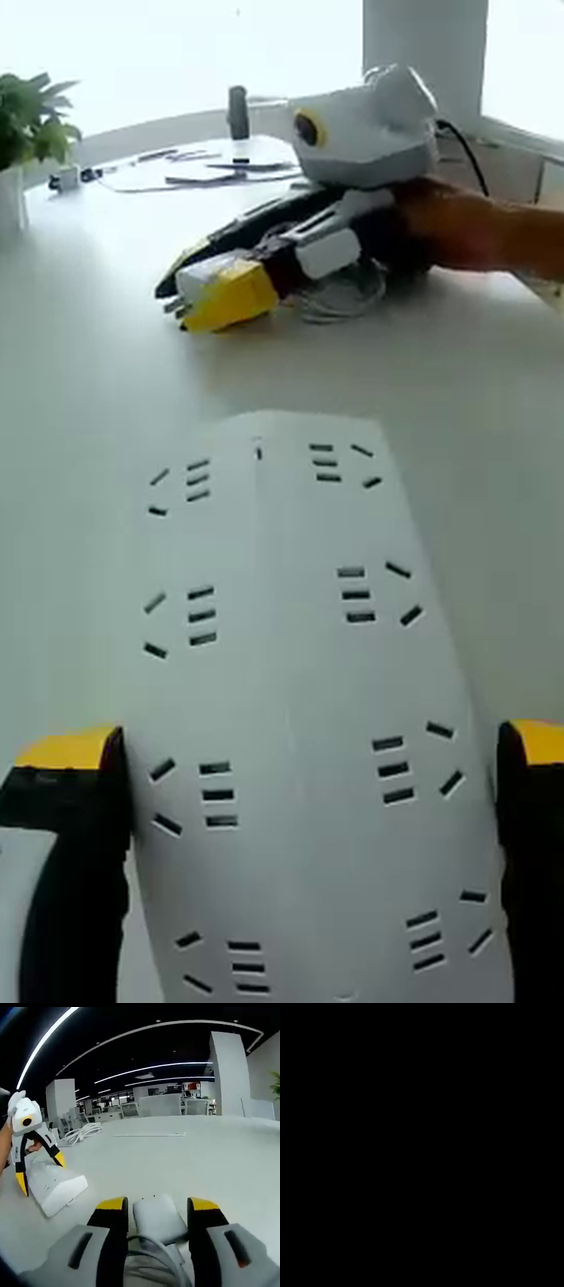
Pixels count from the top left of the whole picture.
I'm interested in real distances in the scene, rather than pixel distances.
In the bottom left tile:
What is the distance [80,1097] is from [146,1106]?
521.1 centimetres

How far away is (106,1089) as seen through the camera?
15.960 ft

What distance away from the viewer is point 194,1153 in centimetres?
24.9

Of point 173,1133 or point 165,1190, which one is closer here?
point 165,1190

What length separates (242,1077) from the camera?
4.976 feet

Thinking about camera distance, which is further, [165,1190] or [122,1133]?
[122,1133]

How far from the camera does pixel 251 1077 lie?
1601 millimetres

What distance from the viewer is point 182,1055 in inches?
124.39

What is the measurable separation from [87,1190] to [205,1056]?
4766 millimetres

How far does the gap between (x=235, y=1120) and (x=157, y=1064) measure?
14.833ft

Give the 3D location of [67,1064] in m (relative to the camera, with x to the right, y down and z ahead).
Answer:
(-2.556, -2.676, 2.869)

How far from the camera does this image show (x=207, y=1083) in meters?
4.09

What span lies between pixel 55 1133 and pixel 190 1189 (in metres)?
2.29

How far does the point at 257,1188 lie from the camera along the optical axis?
0.10m

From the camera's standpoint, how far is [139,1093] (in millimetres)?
4923

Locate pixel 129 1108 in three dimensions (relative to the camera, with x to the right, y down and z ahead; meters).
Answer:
(-0.238, -0.833, 2.602)

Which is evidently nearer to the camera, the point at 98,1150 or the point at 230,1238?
the point at 230,1238
